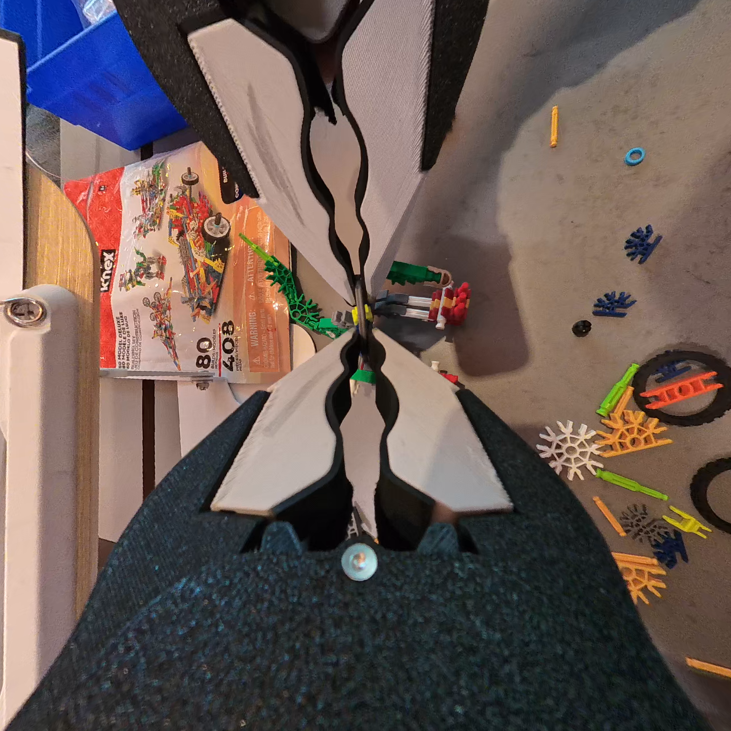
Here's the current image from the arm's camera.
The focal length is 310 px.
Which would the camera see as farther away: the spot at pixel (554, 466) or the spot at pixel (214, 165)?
The spot at pixel (214, 165)
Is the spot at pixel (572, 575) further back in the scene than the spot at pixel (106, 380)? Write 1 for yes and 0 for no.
0
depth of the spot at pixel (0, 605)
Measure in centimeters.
Roughly 11.5 cm
